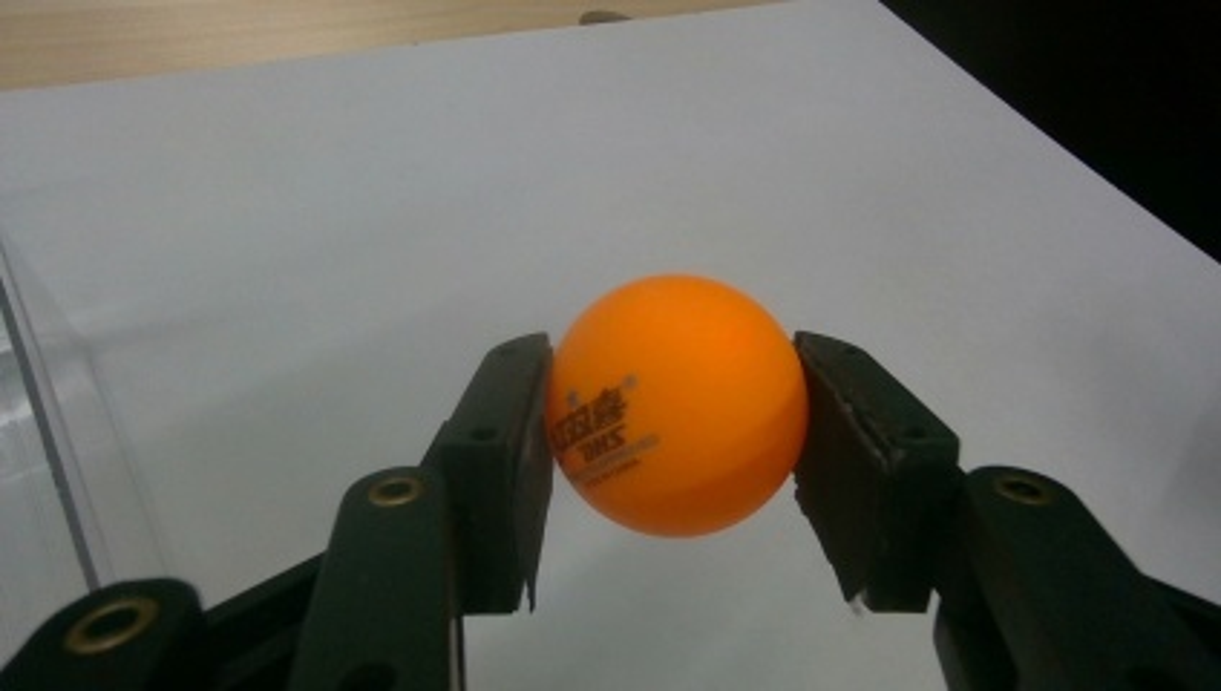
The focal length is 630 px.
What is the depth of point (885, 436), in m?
0.07
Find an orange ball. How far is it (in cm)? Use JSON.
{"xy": [675, 416], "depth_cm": 7.0}
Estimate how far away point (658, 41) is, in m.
0.37
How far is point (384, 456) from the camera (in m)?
0.19
